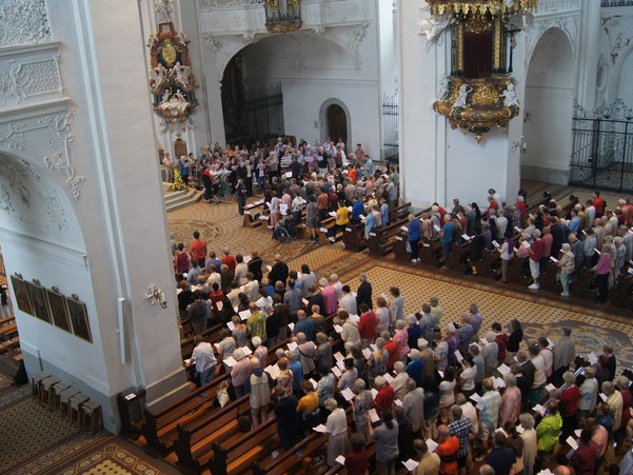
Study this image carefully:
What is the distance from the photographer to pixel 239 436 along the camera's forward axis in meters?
10.3

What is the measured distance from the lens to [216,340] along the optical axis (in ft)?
42.9

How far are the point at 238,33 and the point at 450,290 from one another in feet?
40.4

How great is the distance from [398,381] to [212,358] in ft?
10.3

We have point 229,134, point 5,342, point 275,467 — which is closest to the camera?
point 275,467

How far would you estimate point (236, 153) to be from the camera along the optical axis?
75.1 feet

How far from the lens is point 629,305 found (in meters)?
13.8

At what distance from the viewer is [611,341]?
12.9 metres

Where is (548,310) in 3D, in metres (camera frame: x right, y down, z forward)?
(4.44, 1.39, 14.23)

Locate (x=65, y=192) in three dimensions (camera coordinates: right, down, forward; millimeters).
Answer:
(-3346, -604, 10097)

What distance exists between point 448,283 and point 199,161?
35.8 ft

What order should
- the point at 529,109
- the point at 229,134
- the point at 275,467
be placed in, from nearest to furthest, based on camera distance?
1. the point at 275,467
2. the point at 529,109
3. the point at 229,134

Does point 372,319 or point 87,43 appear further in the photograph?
point 372,319

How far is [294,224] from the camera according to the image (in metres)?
18.5

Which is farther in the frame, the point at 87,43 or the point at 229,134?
the point at 229,134

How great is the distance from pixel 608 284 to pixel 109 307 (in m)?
9.14

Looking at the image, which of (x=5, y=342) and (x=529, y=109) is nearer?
(x=5, y=342)

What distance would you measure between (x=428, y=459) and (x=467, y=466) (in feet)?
3.96

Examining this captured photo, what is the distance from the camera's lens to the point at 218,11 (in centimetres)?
2372

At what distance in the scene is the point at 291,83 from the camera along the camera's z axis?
27.0 metres

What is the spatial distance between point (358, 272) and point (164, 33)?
11197mm

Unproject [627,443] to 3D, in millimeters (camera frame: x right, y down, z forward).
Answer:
(3996, 2655, 9506)

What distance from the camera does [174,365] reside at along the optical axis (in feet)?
37.8
